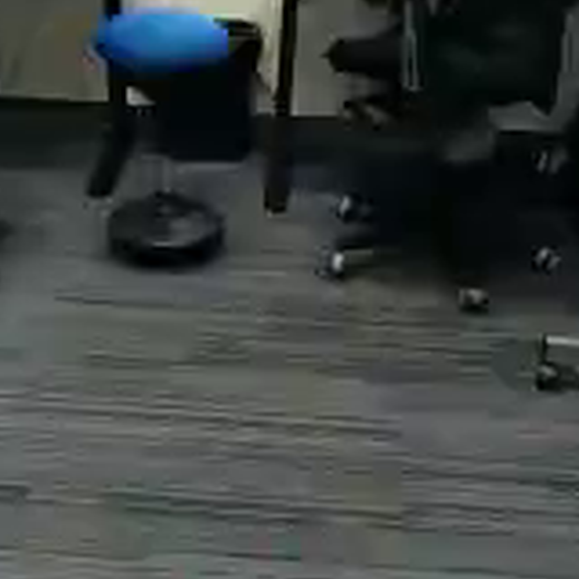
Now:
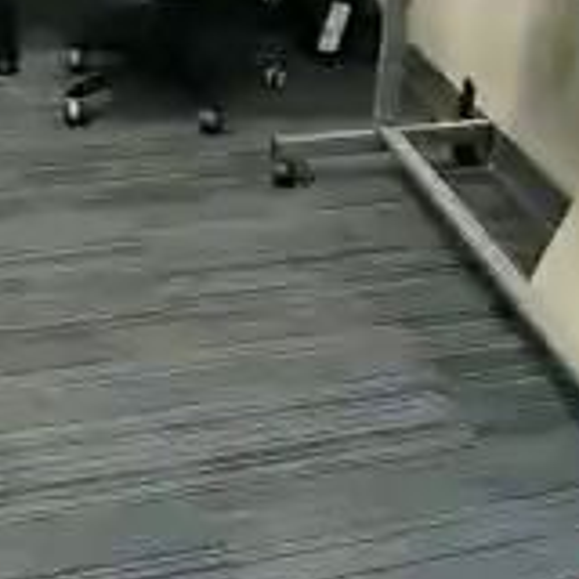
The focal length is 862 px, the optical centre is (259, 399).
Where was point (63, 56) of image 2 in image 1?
[332, 201]
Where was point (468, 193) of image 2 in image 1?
out of view
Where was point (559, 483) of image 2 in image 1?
out of view
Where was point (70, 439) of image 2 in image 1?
out of view
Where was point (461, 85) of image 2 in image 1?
out of view
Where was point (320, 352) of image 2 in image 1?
out of view
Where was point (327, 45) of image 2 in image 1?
out of view
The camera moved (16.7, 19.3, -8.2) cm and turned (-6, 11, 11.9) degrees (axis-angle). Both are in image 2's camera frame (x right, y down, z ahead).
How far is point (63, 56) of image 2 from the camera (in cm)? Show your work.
In image 1: (332, 201)
Lens distortion: small
Corrected for the turn = (332, 201) rotated by (6, -11, -11.9) degrees = (113, 108)
Parallax in y = 108 - 56 = 52 px
Pixels from centre = 108 - 399 = -291 px
Depth = (focal length * move down - pixels from centre * move ahead) / parallax = (862 * 19.3 - (-291) * (-8.2)) / 52 = (16636.6 - 2386.2) / 52 = 14250.4 / 52 = 274.0 cm
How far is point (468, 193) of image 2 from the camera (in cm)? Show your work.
In image 1: out of view, so can't triangulate
Estimated depth: about 206.9 cm
